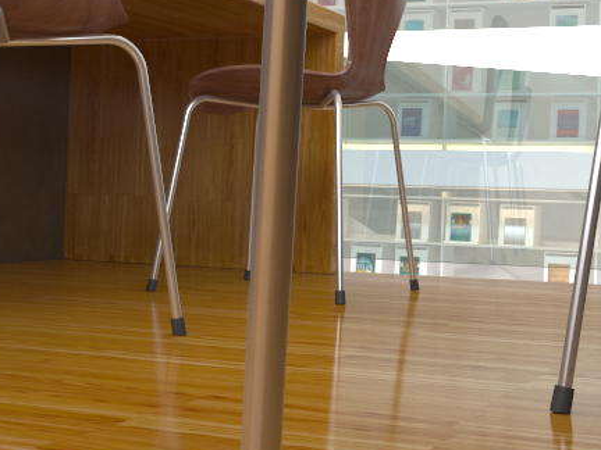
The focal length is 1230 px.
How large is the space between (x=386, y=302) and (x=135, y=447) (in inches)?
51.4

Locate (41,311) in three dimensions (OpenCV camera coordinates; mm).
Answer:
(-373, 124, 1775)

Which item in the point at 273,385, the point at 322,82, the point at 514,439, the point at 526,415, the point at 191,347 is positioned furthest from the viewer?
the point at 322,82

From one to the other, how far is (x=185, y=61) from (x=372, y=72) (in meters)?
0.83

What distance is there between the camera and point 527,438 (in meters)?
0.94

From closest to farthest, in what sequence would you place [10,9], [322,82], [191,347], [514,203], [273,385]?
[273,385] < [10,9] < [191,347] < [322,82] < [514,203]

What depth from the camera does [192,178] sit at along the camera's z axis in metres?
2.98

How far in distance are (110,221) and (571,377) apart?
2.13 meters

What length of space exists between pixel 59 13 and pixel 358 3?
0.88m

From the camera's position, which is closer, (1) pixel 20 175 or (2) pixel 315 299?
(2) pixel 315 299

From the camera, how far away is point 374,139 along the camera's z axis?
2941 mm

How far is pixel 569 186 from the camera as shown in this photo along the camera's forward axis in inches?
110

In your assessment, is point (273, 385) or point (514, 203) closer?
point (273, 385)

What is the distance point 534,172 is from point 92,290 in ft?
3.73

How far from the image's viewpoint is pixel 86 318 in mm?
1700

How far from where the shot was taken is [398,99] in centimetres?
292

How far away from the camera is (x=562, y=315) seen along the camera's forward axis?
1.98 metres

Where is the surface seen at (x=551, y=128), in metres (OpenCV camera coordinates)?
(0.57, -0.22, 2.81)

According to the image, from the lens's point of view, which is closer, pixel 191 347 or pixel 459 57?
pixel 191 347

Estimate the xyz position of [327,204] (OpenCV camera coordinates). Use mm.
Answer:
(62, -47, 2843)

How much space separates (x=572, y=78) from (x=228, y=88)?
95 cm

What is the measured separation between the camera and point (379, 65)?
2.30 meters

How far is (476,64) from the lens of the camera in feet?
9.39
